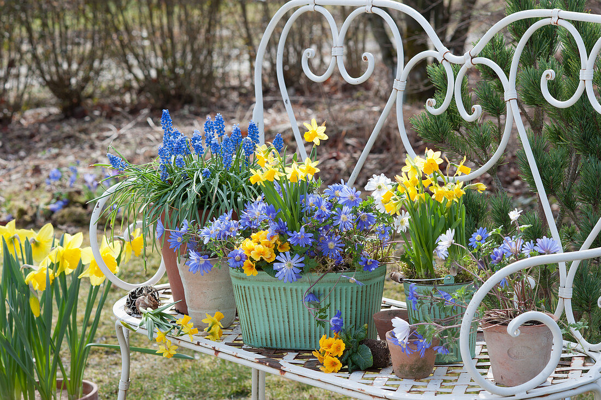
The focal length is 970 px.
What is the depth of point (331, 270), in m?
1.707
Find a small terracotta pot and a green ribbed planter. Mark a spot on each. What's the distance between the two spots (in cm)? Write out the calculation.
Small terracotta pot: pixel (518, 352), depth ~ 155.0 cm
Green ribbed planter: pixel (288, 312), depth ~ 173.5 cm
Difference across the image ~ 37.2 cm
Depth difference = 173.5 - 155.0 = 18.5 cm
Distance = sqrt(difference across the image**2 + depth difference**2) = sqrt(37.2**2 + 18.5**2) = 41.5 cm
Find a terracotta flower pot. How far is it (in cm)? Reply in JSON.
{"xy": [175, 266], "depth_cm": 192.8}
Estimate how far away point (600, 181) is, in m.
1.905
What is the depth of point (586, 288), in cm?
188.8
